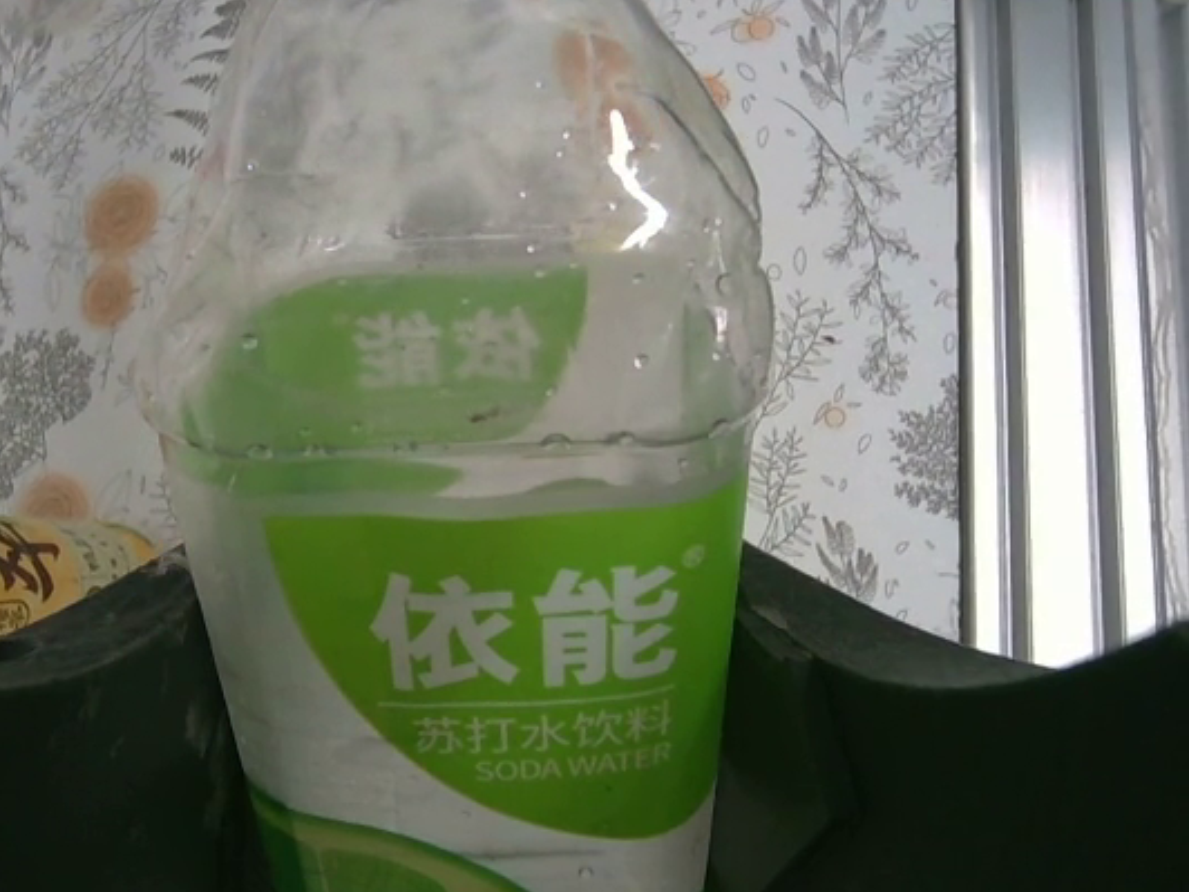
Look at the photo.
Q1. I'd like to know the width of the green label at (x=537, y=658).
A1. About 1.5 in

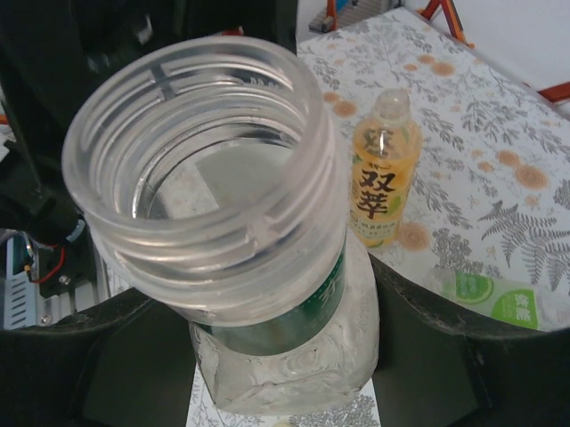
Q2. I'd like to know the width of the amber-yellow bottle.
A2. About 2.3 in

